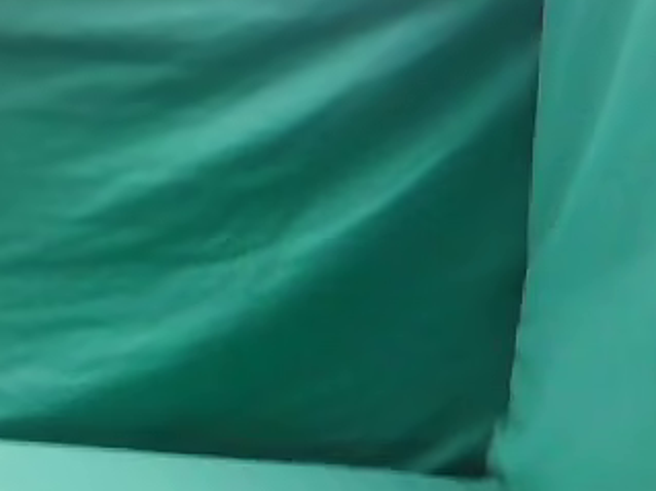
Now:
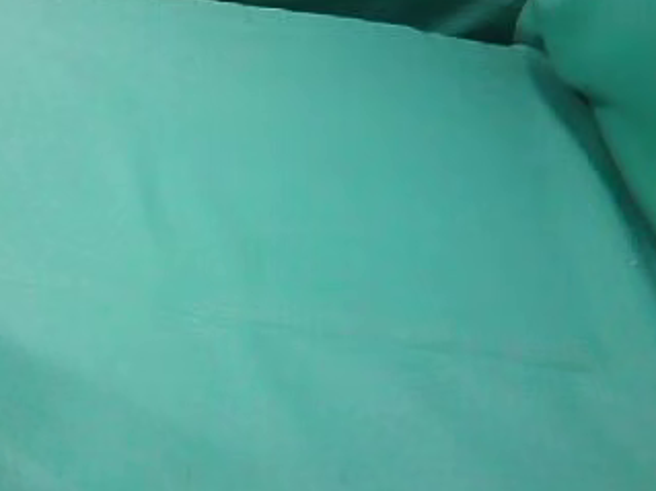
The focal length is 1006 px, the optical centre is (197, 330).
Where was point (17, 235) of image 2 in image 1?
out of view
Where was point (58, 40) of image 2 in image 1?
out of view
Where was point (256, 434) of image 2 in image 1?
out of view
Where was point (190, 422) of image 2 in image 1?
out of view
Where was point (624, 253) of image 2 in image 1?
out of view
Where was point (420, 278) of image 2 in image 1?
out of view
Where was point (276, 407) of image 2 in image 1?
out of view
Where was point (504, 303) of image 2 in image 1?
out of view
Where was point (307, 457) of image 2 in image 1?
out of view
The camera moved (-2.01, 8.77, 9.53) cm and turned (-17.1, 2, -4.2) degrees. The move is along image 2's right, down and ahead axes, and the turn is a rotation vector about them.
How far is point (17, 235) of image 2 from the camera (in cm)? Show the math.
In image 1: out of view, so can't triangulate
Depth by eye ≈ 42.7 cm
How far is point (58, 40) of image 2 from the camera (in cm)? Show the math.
In image 1: out of view, so can't triangulate
Depth by eye ≈ 58.1 cm
